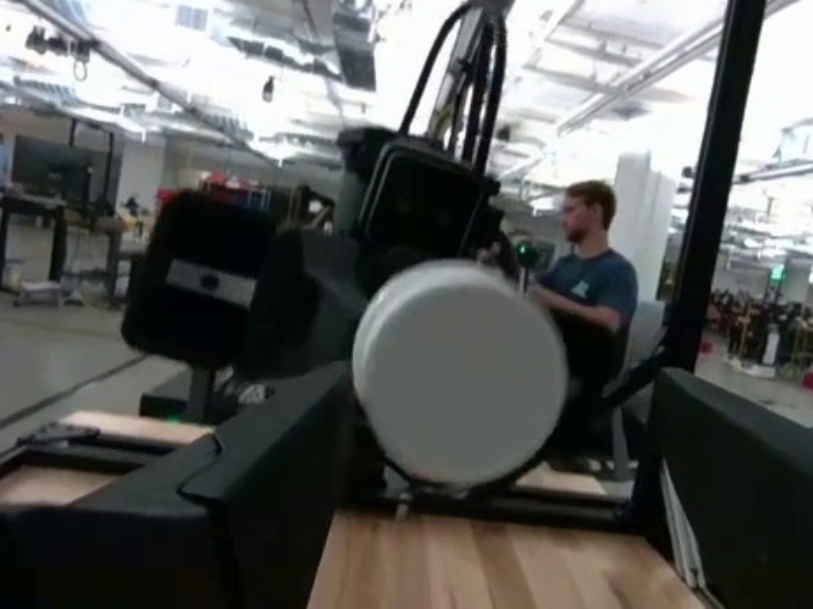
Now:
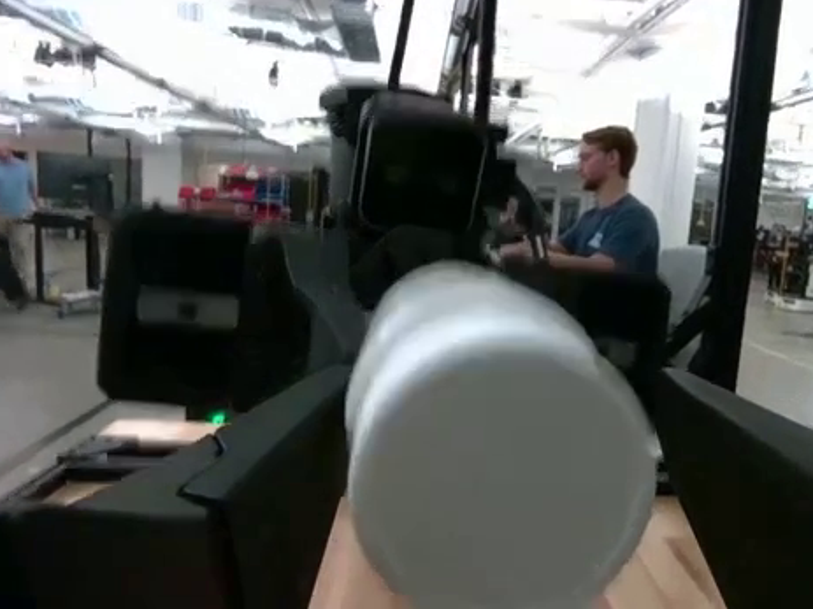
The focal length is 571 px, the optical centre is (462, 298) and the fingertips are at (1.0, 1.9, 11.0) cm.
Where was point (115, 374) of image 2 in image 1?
[137, 331]
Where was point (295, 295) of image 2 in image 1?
[305, 284]
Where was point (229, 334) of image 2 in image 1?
[244, 308]
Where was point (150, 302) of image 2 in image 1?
[178, 271]
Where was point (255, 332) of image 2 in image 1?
[267, 312]
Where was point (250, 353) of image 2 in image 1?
[260, 326]
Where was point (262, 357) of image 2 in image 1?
[270, 329]
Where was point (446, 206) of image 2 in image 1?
[439, 235]
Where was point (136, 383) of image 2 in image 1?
[155, 341]
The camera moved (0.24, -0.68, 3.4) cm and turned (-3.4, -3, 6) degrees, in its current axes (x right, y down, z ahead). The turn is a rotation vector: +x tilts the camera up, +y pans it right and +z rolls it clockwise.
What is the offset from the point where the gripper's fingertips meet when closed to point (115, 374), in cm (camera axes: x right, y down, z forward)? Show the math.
In image 1: (137, 331)
Lens distortion: small
Without the rotation = (137, 331) rotated by (3.4, 3, -6) degrees = (180, 328)
Parallax in x = 180 − 115 = 65 px
Pixels from centre = 180 − 462 = -282 px
Depth = (focal length × move right − pixels from centre × move ahead) / parallax = (571 × 0.24 − (-282) × 3.4) / 65 = (137.04 − (-958.8)) / 65 = 1095.84 / 65 = 16.9 cm
Right of the camera = (x − centre x) × depth / focal length = (115 − 462) × 16.9 / 571 = -10.3 cm
Down from the camera = (y − centre y) × depth / focal length = (374 − 298) × 16.9 / 571 = 2.2 cm
Offset = (right, down, depth) − fingertips = (-10.3, 2.2, 16.9) − (1.0, 1.9, 11.0) = (-11.3, 0.3, 5.9) cm
Would closing now pinch that exact spot? no
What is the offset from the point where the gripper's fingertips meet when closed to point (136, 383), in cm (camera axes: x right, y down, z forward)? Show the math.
In image 1: (155, 341)
Lens distortion: small
Without the rotation = (155, 341) rotated by (3.4, 3, -6) degrees = (198, 336)
Parallax in x = 198 − 136 = 62 px
Pixels from centre = 198 − 462 = -264 px
Depth = (focal length × move right − pixels from centre × move ahead) / parallax = (571 × 0.24 − (-264) × 3.4) / 62 = (137.04 − (-897.6)) / 62 = 1034.64 / 62 = 16.7 cm
Right of the camera = (x − centre x) × depth / focal length = (136 − 462) × 16.7 / 571 = -9.5 cm
Down from the camera = (y − centre y) × depth / focal length = (383 − 298) × 16.7 / 571 = 2.5 cm
Offset = (right, down, depth) − fingertips = (-9.5, 2.5, 16.7) − (1.0, 1.9, 11.0) = (-10.5, 0.6, 5.7) cm
Would closing now pinch that exact spot? no
